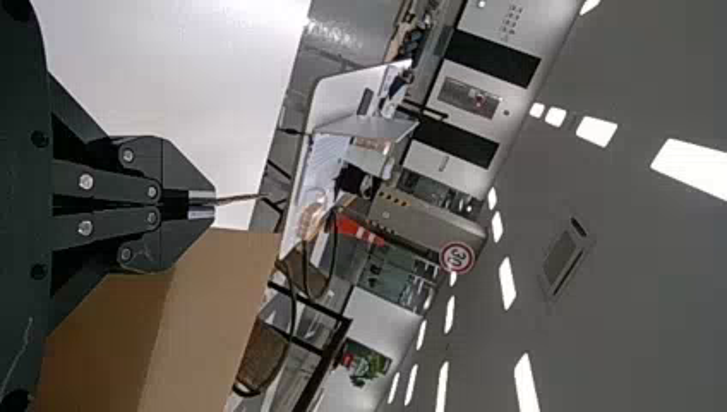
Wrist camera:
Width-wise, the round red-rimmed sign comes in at 1.6ft.
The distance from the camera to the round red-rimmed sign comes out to 17.2ft.
